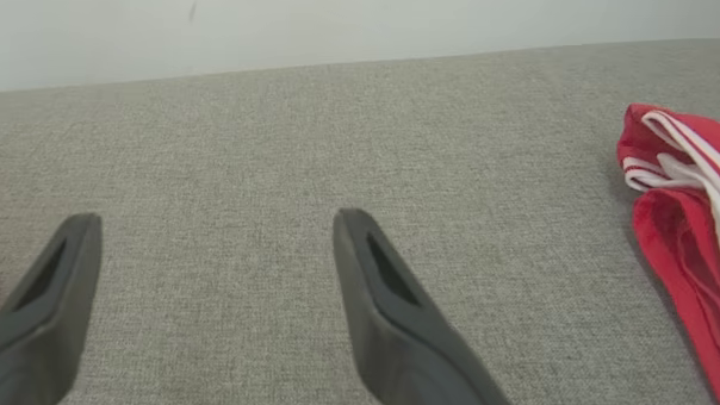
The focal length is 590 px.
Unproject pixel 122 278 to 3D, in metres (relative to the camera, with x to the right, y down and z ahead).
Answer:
(-0.091, 0.030, 0.216)

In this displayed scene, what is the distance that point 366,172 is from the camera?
27.4 centimetres

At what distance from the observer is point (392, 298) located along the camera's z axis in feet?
0.29

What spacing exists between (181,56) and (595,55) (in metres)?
0.35

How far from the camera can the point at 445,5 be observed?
0.53 m

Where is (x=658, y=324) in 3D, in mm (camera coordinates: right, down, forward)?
(94, 39, 213)

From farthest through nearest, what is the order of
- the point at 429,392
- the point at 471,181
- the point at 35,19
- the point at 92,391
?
the point at 35,19 > the point at 471,181 > the point at 92,391 > the point at 429,392

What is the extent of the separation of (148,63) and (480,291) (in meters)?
0.43

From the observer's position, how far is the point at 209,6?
0.51m

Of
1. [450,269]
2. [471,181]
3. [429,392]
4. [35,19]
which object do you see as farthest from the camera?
[35,19]

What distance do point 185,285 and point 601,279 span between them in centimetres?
14.8

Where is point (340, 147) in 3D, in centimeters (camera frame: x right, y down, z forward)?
(-1.0, -2.7, 29.1)

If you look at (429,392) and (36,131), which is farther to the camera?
(36,131)

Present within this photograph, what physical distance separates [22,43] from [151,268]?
1.369 feet

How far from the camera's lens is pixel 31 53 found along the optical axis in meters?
0.52

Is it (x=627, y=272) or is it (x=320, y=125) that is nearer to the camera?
(x=627, y=272)

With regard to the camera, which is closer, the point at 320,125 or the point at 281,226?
the point at 281,226

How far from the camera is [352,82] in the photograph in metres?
0.35

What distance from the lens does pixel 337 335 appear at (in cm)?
20.1

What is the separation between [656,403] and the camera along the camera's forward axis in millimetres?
192

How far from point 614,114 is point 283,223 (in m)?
0.18

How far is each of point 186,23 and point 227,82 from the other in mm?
207

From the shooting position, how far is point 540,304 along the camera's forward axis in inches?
8.52
